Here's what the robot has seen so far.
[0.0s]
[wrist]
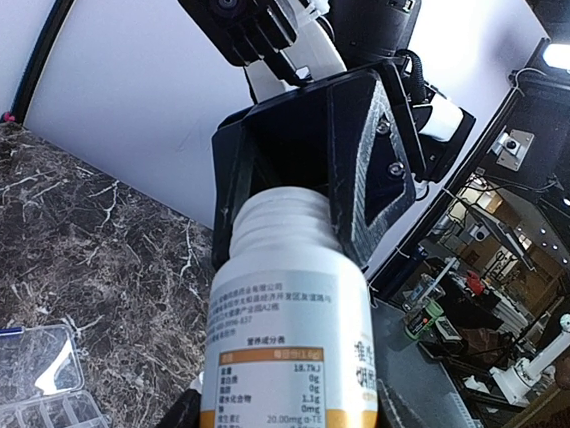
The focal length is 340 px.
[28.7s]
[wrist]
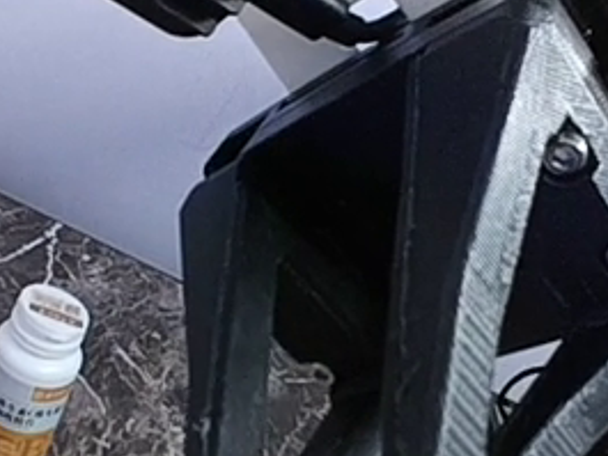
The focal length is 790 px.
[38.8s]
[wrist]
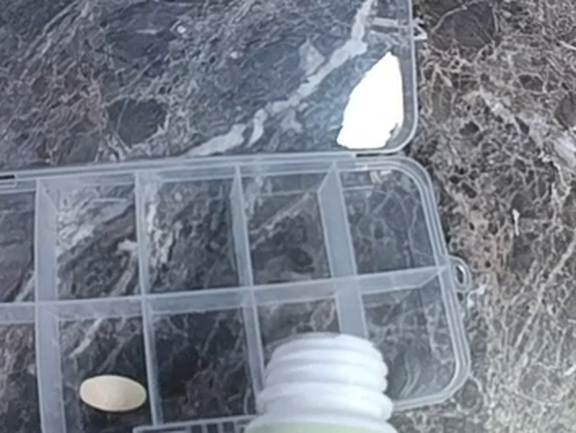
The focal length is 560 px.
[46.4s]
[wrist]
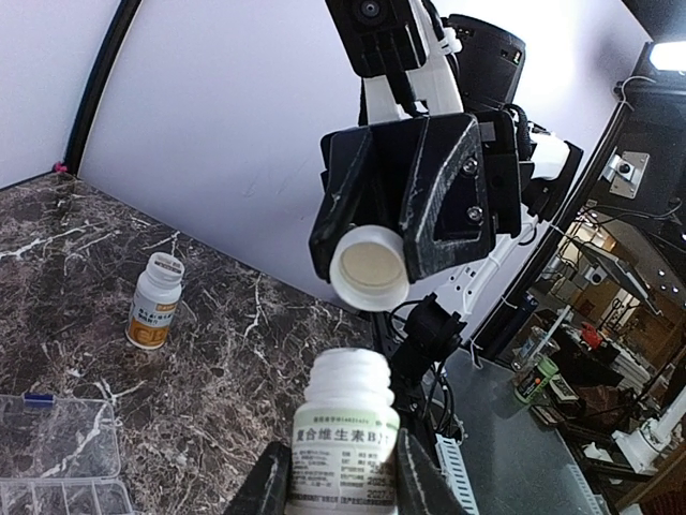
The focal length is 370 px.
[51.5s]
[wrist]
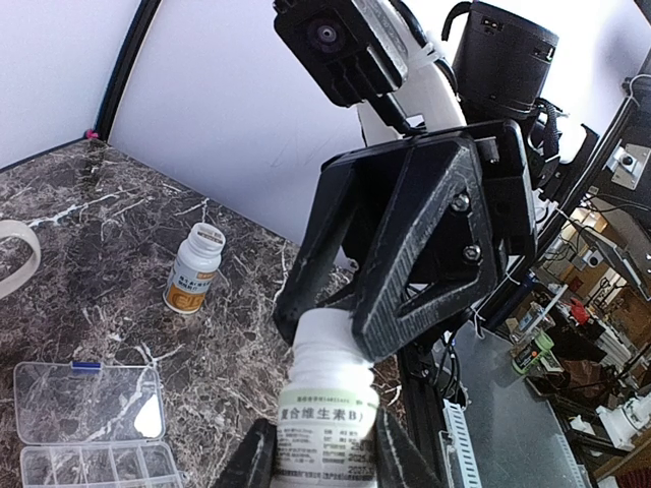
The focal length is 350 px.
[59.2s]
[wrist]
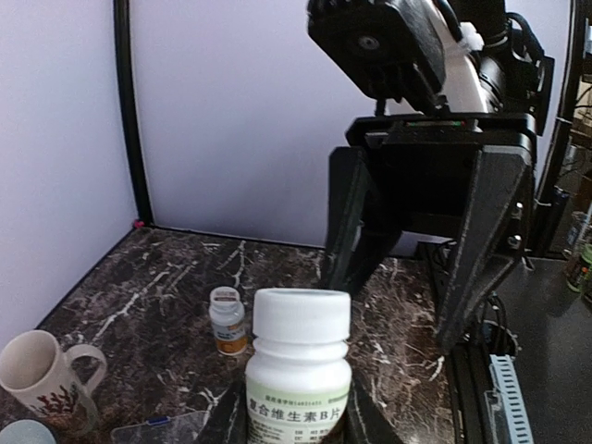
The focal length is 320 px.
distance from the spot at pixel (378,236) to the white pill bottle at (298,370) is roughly 11.7 cm
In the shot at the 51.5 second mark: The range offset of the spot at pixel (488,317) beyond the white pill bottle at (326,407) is 74.7 cm.
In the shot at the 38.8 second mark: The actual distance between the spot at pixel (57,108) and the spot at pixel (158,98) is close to 3.1 cm.
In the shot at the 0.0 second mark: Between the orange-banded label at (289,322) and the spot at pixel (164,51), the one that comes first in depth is the orange-banded label at (289,322).
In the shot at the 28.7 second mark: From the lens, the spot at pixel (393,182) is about 14.7 cm away.
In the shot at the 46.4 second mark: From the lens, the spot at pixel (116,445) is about 25.6 cm away.
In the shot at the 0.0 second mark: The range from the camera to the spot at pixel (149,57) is 62.5 cm.
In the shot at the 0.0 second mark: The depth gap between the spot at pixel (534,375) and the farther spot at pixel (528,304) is 290.2 cm.
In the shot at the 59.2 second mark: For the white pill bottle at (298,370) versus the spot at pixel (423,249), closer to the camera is the white pill bottle at (298,370).
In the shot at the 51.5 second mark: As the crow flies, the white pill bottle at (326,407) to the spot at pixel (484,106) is 17.9 cm.
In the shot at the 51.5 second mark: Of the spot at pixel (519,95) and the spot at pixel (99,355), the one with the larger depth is the spot at pixel (99,355).
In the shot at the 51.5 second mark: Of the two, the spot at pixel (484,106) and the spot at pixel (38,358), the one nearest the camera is the spot at pixel (484,106).
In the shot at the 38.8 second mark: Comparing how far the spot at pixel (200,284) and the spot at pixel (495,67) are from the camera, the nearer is the spot at pixel (200,284).
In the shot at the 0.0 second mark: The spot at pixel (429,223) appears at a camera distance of 84.5 cm.
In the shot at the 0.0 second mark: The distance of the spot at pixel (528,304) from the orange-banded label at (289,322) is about 501.5 cm.
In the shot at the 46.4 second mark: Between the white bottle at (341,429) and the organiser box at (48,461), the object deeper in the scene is the organiser box.
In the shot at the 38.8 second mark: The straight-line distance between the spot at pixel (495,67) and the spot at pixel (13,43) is 16.8 cm.
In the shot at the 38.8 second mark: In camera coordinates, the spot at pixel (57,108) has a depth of 15.6 cm.
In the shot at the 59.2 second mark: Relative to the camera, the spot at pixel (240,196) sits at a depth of 76.0 cm.
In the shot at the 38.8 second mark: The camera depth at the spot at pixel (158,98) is 16.3 cm.
